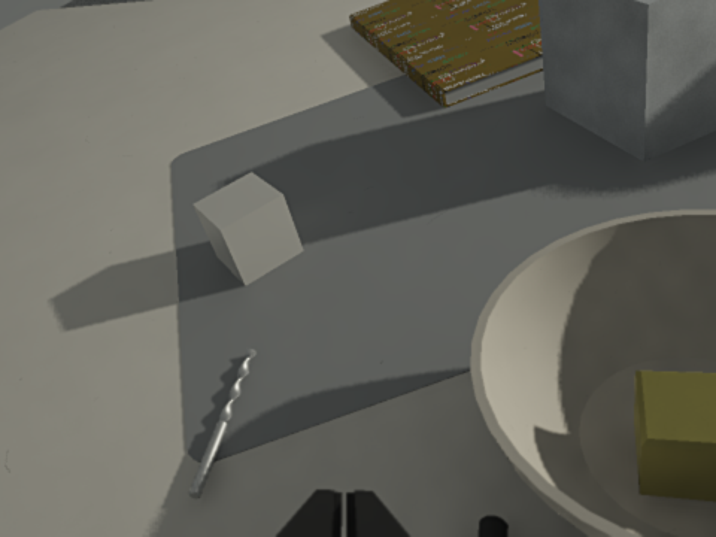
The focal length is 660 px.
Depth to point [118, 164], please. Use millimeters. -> 481 mm.
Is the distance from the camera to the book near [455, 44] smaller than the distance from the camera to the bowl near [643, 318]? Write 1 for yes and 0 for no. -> 0
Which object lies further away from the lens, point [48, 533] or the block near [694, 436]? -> Point [48, 533].
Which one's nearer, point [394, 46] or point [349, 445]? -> Point [349, 445].
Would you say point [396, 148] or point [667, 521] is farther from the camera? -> Point [396, 148].
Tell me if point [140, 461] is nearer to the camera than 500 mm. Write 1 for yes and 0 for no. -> 1
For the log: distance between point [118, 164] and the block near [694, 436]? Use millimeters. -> 418 mm.
